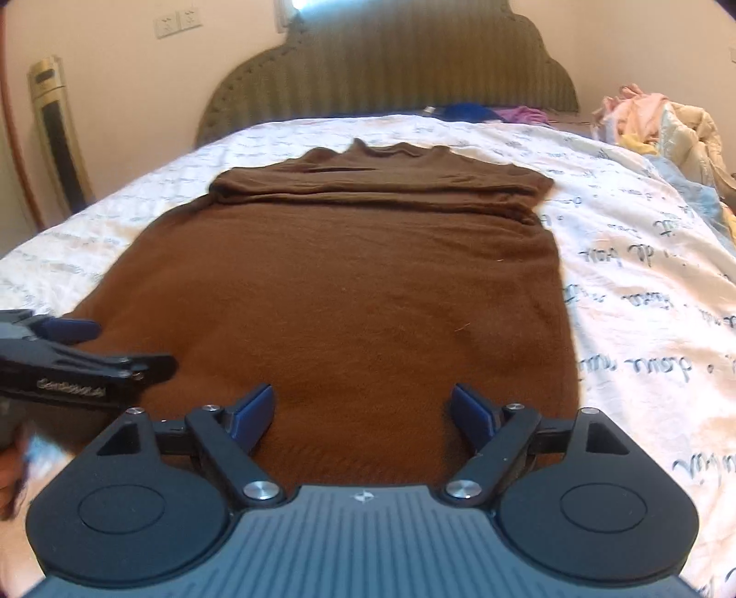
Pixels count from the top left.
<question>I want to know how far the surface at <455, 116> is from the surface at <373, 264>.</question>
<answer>~101.2 cm</answer>
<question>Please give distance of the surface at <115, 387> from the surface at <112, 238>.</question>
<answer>~32.7 cm</answer>
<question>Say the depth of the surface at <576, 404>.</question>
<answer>~13.9 cm</answer>
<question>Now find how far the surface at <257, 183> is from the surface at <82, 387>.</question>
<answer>~34.5 cm</answer>
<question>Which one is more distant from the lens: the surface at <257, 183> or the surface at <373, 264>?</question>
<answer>the surface at <257, 183></answer>
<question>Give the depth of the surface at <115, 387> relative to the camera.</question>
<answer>~13.8 cm</answer>
